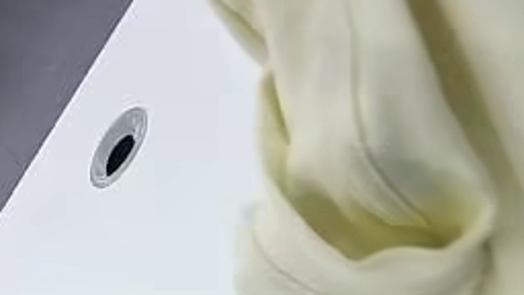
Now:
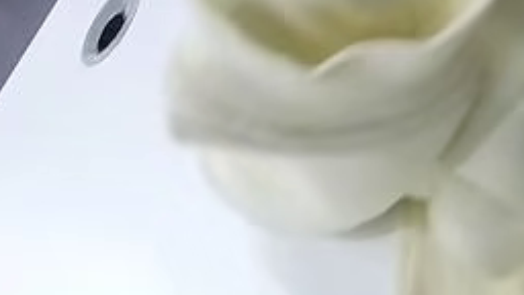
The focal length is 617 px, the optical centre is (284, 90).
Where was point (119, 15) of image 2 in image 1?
[128, 137]
